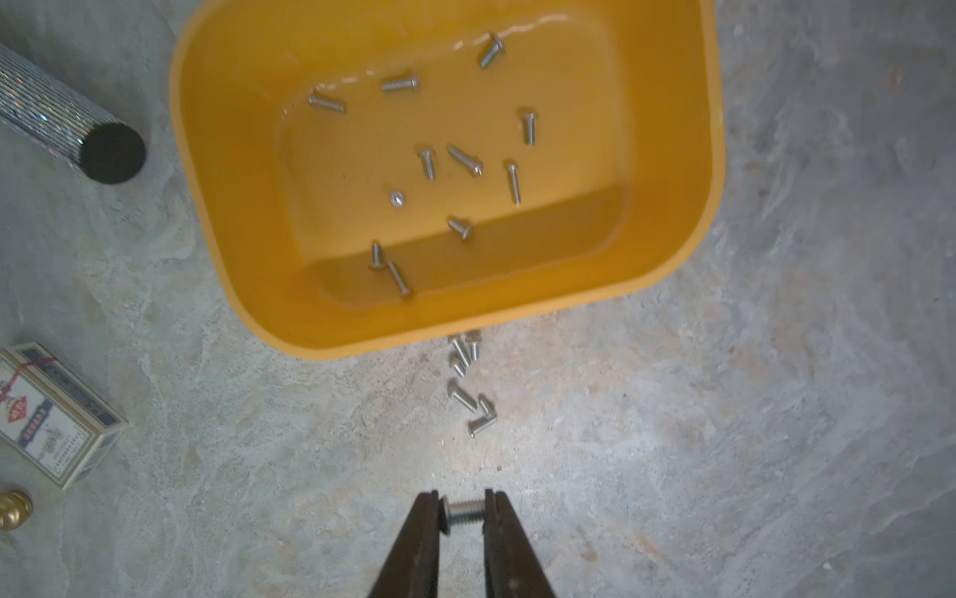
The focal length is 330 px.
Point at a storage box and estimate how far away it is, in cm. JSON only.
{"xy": [243, 233], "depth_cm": 17.9}
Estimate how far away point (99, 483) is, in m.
0.26
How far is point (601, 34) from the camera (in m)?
0.19
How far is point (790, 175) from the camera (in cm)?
19.9
